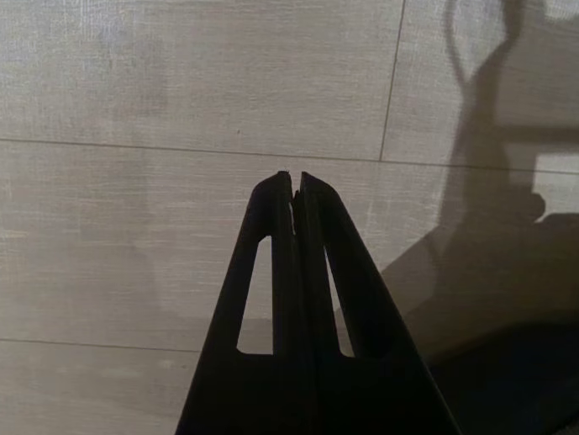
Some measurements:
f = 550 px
Pixel column 20, row 353 is at a depth of 0.507 m.
The actual distance between pixel column 481, row 218 and pixel column 73, row 411 is close to 0.433 m.
The distance from the camera to pixel column 456, row 119 comes out to 0.443 m.
Pixel column 73, row 411 sits 0.537 m from the camera.
The distance from the camera to pixel column 544, row 407 is 0.335 m.
Pixel column 481, row 218 lies at roughly 0.478 m from the camera.
The camera sees pixel column 159, row 199 at a depth of 0.455 m.
